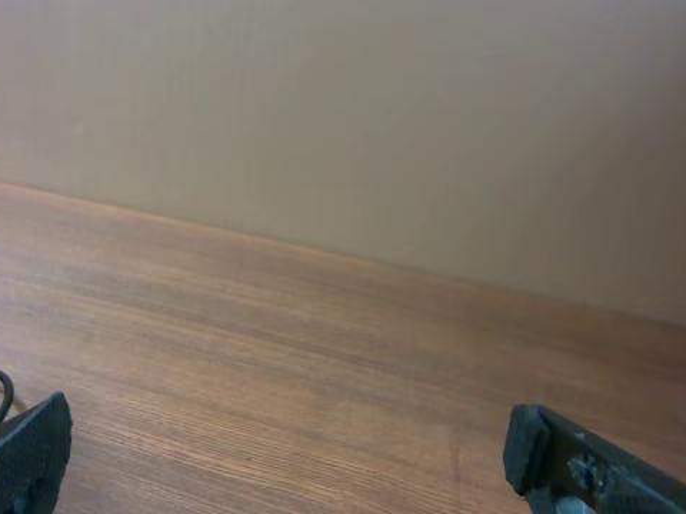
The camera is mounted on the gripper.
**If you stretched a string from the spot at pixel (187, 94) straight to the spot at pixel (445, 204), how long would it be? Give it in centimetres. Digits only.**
36.2

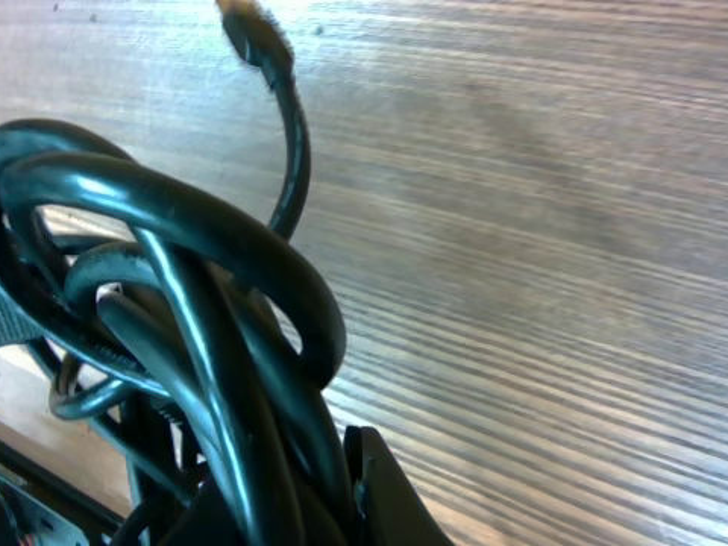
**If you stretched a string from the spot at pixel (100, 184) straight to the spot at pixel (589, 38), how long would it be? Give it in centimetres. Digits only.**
19.0

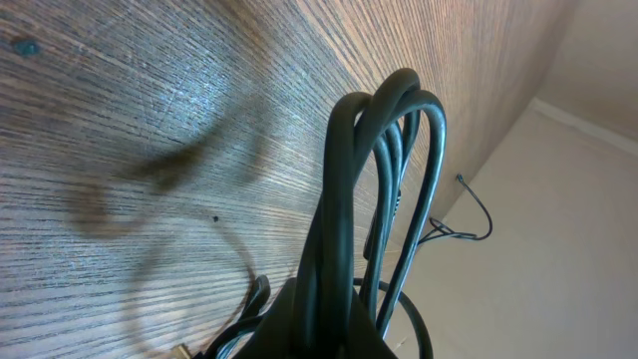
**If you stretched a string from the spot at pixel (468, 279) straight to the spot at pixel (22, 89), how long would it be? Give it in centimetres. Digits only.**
92.0

